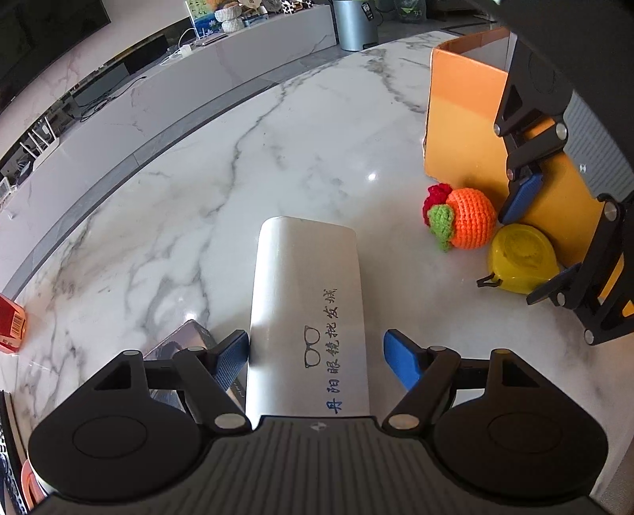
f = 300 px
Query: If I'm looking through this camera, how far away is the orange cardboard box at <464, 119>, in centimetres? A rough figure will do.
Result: around 16 centimetres
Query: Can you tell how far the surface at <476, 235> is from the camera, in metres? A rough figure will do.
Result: around 0.17 metres
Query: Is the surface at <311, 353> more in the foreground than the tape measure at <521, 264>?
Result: yes
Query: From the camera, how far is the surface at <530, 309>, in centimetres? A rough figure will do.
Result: around 16 centimetres
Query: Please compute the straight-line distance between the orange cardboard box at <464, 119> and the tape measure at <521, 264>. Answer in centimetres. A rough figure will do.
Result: around 10 centimetres
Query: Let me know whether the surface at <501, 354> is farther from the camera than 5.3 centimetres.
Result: yes
